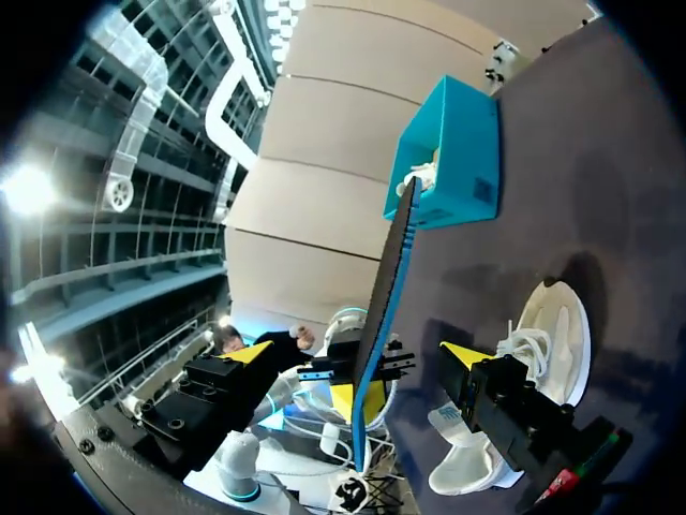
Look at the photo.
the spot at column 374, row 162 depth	5.9 feet.
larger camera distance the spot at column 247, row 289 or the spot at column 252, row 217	The spot at column 247, row 289.
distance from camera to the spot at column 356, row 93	4.9 feet.
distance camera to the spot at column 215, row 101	10.3 feet.
